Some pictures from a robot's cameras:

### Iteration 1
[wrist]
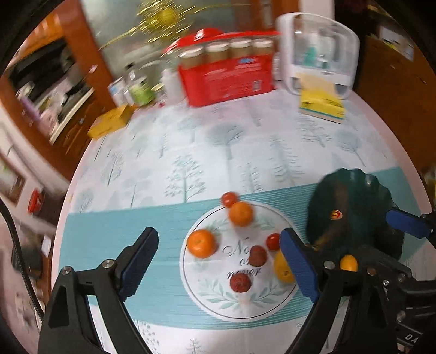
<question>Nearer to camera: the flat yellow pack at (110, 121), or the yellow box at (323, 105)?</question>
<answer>The yellow box.</answer>
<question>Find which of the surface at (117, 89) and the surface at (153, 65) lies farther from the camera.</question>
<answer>The surface at (117, 89).</answer>
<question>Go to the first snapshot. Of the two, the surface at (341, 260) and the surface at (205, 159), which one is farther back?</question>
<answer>The surface at (205, 159).</answer>
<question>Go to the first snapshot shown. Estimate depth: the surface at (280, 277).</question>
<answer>7.7 inches.</answer>

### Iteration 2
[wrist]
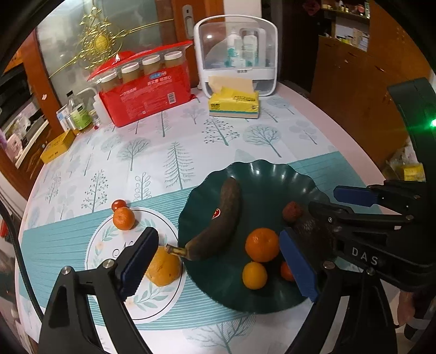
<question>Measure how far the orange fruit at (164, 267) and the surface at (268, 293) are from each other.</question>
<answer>5.4 inches.</answer>
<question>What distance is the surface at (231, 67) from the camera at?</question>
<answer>16.1 inches.</answer>
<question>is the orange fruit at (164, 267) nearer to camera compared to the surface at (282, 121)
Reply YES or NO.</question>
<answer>YES.</answer>

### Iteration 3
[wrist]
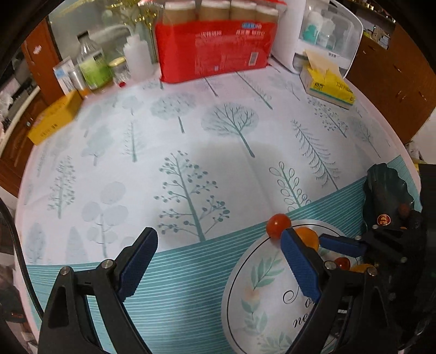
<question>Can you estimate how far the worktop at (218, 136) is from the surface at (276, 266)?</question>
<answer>7.6 inches.</answer>
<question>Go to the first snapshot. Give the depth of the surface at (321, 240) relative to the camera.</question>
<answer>7.8 inches.</answer>

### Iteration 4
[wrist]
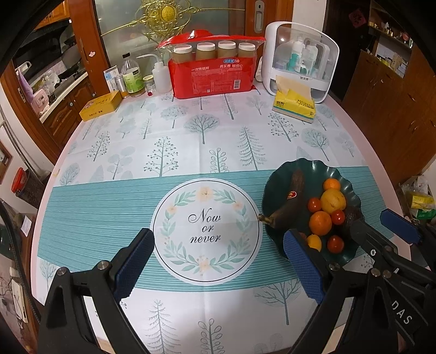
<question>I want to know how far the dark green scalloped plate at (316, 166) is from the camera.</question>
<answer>13.0 inches.</answer>
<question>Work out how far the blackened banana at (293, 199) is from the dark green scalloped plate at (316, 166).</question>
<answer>5.0 inches.</answer>
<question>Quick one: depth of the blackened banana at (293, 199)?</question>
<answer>10.7 inches.</answer>
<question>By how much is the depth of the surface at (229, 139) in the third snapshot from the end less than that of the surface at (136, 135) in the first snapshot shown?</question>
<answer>3.7 inches.</answer>
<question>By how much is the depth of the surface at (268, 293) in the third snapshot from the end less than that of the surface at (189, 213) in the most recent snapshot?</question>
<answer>5.1 inches.</answer>
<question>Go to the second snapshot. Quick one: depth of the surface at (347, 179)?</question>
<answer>11.1 inches.</answer>
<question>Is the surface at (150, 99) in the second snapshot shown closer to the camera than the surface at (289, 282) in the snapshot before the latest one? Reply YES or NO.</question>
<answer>NO.</answer>
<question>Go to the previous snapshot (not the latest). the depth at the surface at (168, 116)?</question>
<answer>10.4 inches.</answer>
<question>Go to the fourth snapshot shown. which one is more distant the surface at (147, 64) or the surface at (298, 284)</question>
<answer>The surface at (147, 64).</answer>
